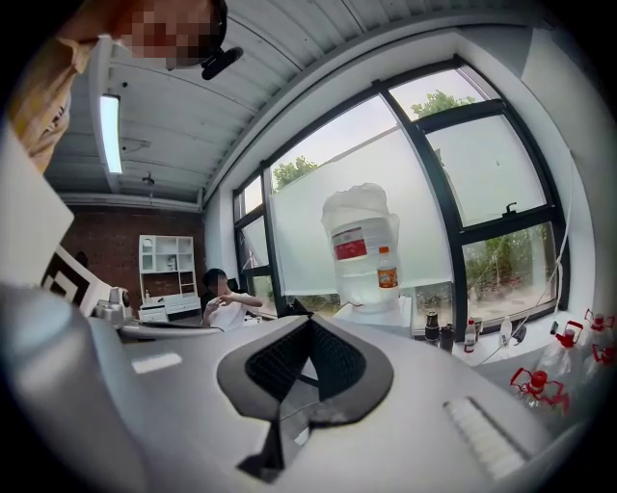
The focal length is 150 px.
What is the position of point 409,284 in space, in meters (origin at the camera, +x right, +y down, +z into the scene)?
(0.688, 0.279, 0.871)

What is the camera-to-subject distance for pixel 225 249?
2.08 metres

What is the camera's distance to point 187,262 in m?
2.23

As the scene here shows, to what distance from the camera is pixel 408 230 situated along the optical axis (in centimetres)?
87.2

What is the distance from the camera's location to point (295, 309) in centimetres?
130.2

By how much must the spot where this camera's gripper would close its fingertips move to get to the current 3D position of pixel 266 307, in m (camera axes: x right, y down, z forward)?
(-0.618, 0.865, 1.848)

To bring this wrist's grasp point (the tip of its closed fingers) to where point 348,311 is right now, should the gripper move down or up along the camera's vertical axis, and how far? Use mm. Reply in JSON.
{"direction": "down", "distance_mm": 217}

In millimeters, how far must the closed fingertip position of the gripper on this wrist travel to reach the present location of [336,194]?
484

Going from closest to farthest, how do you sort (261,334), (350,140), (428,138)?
1. (261,334)
2. (428,138)
3. (350,140)

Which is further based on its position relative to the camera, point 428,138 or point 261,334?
point 428,138

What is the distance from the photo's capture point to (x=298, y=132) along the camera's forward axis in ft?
4.77

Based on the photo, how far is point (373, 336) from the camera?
0.231ft

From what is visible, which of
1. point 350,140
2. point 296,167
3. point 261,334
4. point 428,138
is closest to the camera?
point 261,334

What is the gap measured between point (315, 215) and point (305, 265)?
1.672 ft

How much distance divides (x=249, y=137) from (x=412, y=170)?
177.7 centimetres

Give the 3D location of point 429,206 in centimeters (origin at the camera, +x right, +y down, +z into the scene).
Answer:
(77.9, -24.7, 77.3)

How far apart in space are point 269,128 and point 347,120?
84.6 centimetres

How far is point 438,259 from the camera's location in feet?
2.46

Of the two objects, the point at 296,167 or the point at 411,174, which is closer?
the point at 411,174

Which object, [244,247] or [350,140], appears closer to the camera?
[350,140]

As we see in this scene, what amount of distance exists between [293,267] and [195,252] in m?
2.33

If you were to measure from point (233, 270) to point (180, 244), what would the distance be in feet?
4.23

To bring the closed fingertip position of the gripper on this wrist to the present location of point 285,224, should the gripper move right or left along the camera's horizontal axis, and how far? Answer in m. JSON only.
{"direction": "left", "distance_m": 0.266}

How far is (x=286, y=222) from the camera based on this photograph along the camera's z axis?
161.8 centimetres

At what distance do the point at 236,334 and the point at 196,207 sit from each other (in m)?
3.37

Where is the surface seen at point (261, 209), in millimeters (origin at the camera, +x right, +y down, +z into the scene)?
(-649, -473, 1878)

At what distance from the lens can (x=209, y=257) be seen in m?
2.44
